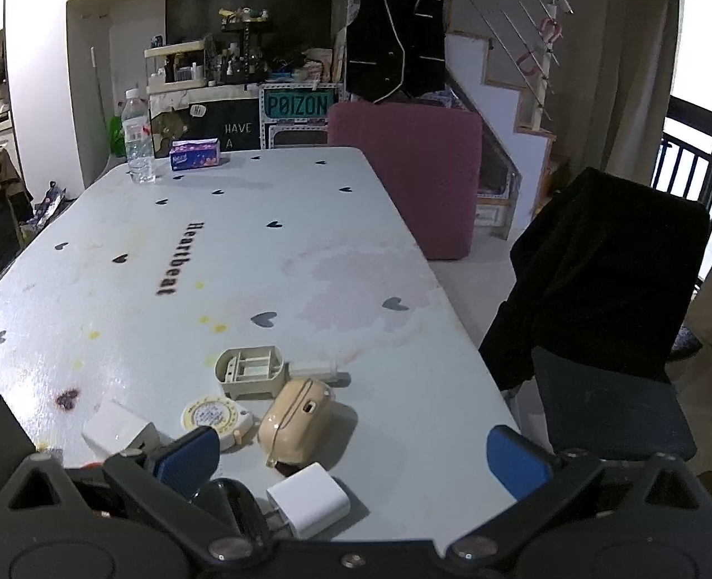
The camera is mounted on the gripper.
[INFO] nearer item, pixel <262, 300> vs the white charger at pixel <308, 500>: white charger at pixel <308, 500>
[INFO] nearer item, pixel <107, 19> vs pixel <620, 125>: pixel <107, 19>
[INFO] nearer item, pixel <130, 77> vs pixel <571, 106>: pixel <130, 77>
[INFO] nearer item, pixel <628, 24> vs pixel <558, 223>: pixel <558, 223>
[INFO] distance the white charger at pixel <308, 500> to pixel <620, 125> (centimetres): 268
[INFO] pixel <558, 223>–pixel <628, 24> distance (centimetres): 230
